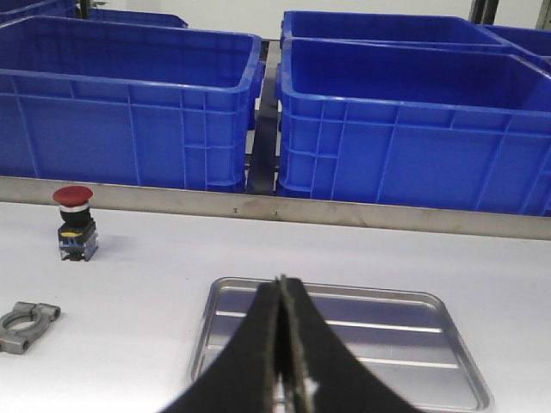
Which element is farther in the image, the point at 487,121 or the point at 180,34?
the point at 180,34

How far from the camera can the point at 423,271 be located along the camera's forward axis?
1.652 feet

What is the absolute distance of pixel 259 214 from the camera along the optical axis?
1.958 ft

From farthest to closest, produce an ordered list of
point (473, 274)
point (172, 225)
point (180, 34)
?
point (180, 34) → point (172, 225) → point (473, 274)

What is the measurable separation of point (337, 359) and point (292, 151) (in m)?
0.493

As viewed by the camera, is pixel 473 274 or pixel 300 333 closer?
pixel 300 333

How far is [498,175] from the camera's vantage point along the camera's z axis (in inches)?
22.18

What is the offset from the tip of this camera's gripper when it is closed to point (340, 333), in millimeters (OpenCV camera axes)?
(59, 94, 275)

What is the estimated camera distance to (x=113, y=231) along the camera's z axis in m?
0.539

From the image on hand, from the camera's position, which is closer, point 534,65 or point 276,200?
point 276,200

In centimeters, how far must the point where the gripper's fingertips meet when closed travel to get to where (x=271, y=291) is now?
1.5

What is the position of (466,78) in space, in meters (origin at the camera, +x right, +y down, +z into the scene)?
(0.359, -0.219, 0.794)

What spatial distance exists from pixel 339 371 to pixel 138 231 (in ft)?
1.661

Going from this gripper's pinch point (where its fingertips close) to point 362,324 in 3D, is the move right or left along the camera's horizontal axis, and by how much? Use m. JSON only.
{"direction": "right", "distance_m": 0.082}

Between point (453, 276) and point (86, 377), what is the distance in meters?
0.395

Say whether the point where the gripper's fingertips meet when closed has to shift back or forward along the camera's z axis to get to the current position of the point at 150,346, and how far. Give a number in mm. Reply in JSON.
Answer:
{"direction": "forward", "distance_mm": 248}

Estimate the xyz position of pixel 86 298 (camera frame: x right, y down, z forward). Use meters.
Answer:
(-0.182, 0.099, 0.417)

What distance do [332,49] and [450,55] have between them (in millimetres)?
213

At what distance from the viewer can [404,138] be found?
541 mm

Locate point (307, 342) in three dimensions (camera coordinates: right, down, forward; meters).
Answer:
(0.007, 0.028, 0.081)

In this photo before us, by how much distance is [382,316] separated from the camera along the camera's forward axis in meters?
0.418

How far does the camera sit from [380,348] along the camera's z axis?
377mm

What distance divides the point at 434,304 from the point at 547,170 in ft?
0.877

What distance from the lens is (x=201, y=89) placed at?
0.511 metres

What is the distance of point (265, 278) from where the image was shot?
468 mm

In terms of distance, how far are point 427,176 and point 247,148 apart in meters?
0.298

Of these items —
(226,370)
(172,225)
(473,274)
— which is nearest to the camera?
(226,370)
